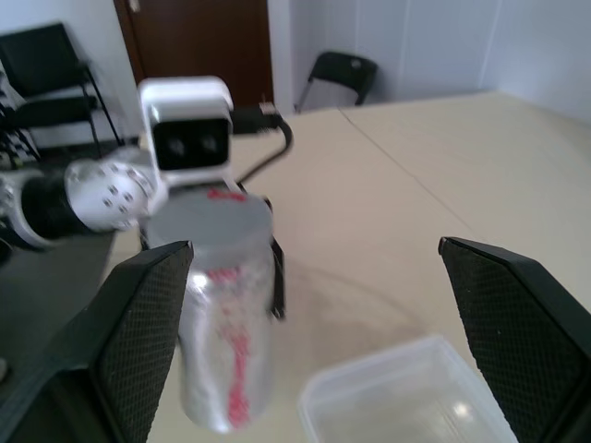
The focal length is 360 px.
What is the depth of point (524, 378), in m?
0.07
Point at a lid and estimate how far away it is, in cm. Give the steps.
Location: (226, 223)
Endpoints: (143, 228), (271, 228)
Size in pixels = 271 − 143 = 128 px
Real size ≈ 5.2 cm
Depth = focal length × real size ÷ size in pixels = 360 × 5.2 ÷ 128 = 14.6 cm
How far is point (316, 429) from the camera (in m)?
0.24
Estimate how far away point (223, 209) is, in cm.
15.4
